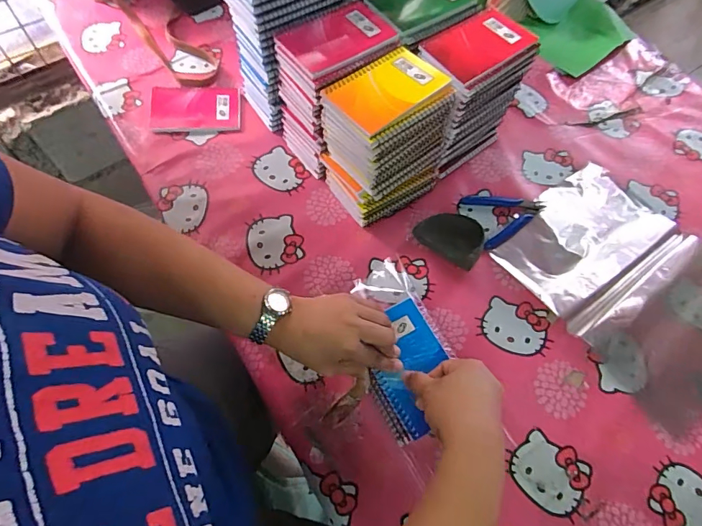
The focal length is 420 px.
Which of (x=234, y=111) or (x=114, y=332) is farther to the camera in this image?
(x=234, y=111)

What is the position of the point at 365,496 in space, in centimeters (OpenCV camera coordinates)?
(1.5, 24.4, 44.1)

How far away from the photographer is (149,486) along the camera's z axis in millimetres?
218

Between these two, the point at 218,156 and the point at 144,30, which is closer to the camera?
the point at 218,156

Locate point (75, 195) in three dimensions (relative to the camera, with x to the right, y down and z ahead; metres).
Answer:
(-0.232, -0.057, 0.357)

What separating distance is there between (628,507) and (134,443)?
0.50 m

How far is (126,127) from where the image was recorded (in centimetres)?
64.5

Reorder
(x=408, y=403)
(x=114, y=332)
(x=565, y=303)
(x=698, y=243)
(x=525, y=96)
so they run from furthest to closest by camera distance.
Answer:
(x=525, y=96) → (x=698, y=243) → (x=565, y=303) → (x=408, y=403) → (x=114, y=332)

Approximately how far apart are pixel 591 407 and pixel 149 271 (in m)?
0.50

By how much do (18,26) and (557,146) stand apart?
3.337ft

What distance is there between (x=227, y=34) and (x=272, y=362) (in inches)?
23.29

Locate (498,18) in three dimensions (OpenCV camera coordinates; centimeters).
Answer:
(19.0, -31.5, 54.5)

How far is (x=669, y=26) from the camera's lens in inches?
49.20

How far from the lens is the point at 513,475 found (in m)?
0.46

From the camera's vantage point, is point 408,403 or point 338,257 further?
point 338,257

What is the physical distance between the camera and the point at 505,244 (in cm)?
59.0

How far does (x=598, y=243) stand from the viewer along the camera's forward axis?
1.936 feet

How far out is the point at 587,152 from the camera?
2.203 ft

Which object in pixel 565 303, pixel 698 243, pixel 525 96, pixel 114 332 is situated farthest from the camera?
pixel 525 96

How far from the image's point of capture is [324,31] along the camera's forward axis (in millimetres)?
533

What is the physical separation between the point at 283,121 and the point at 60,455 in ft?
1.71

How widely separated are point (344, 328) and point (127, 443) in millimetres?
213

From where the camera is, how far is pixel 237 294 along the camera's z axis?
40.0 centimetres
